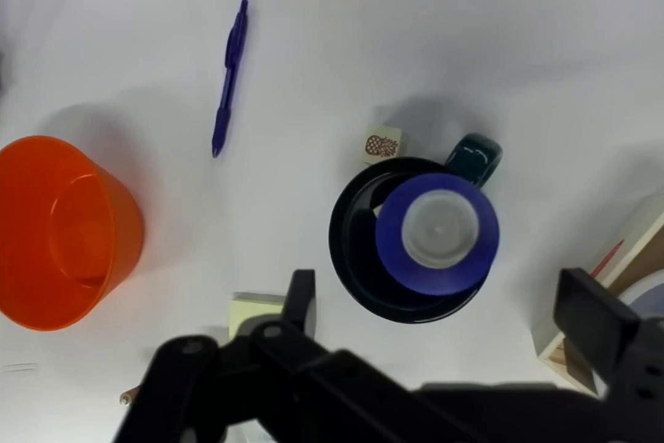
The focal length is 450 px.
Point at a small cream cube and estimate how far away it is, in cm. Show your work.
Pixel: (386, 140)
Endpoints: (364, 143), (406, 150)
Apparent size = √((406 − 364)² + (150 − 143)²) = 43 px
True size ≈ 3.2 cm
Depth = focal length × true size ÷ apparent size = 450 × 3.2 ÷ 43 = 33.5 cm
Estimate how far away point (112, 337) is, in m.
0.47
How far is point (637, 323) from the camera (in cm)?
12.3
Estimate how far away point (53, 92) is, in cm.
48.4
